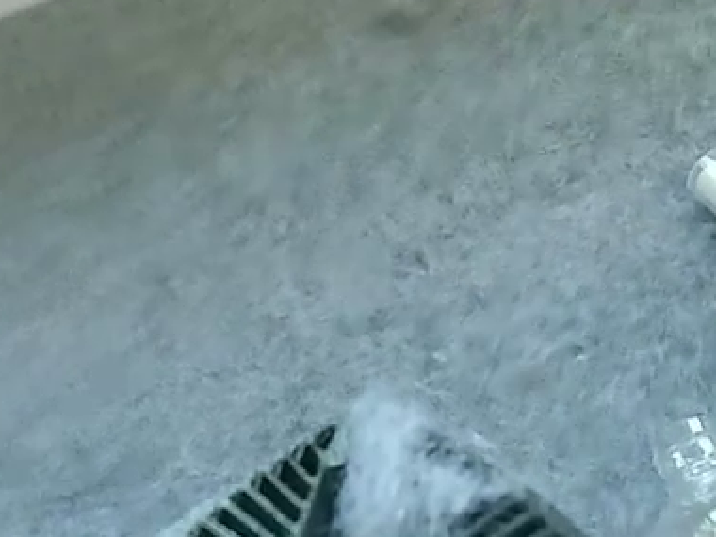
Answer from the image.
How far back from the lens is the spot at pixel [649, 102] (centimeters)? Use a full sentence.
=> The distance between the lens and the spot at pixel [649, 102] is 30.1cm.
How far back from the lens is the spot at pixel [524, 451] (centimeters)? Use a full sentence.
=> The distance between the lens and the spot at pixel [524, 451] is 24.8cm.
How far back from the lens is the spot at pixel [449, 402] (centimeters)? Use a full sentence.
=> The distance between the lens and the spot at pixel [449, 402] is 26.5cm.
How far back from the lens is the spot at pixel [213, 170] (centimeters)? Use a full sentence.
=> The distance between the lens and the spot at pixel [213, 170] is 35.9cm.
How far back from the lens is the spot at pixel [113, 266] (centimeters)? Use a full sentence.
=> The distance between the lens and the spot at pixel [113, 266] is 34.9cm.
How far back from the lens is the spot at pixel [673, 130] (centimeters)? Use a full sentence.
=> The distance between the lens and the spot at pixel [673, 130] is 29.0cm.
